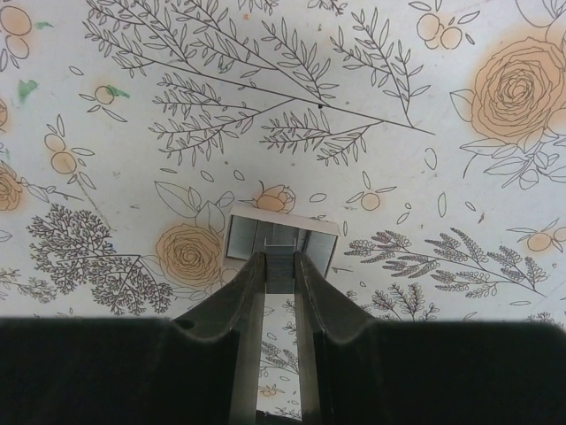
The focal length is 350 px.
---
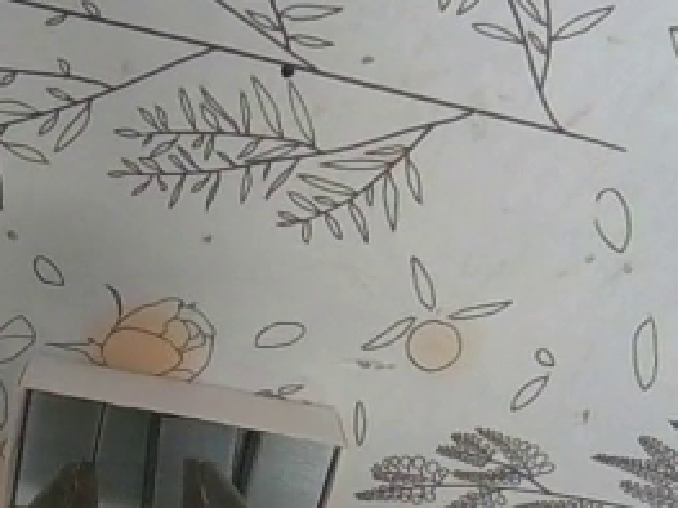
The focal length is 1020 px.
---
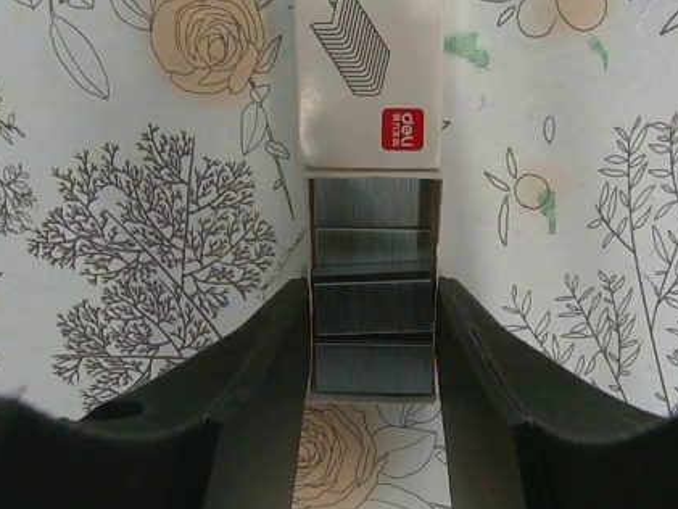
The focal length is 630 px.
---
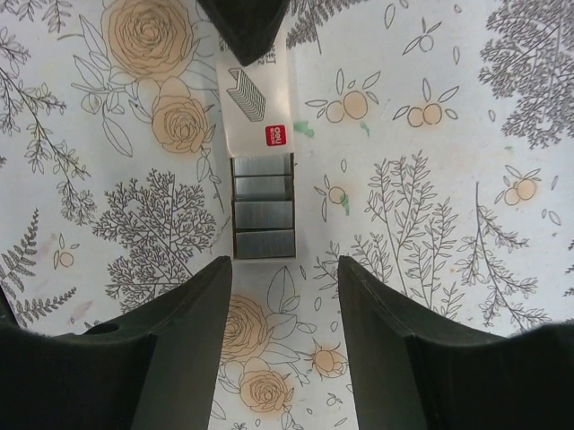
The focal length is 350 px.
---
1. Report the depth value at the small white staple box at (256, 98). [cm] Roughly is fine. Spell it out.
fifteen centimetres
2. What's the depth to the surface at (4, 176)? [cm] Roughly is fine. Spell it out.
seventeen centimetres
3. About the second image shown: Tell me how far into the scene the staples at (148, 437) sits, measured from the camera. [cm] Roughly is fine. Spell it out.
sixteen centimetres
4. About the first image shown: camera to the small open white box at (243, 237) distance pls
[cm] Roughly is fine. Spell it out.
seventeen centimetres
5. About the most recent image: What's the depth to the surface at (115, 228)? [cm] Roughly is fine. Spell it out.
seventeen centimetres
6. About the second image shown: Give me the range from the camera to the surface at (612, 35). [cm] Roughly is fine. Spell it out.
sixteen centimetres
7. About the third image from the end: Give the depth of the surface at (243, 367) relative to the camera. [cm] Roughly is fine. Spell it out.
seventeen centimetres
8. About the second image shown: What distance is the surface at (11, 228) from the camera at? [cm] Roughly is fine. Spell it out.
sixteen centimetres
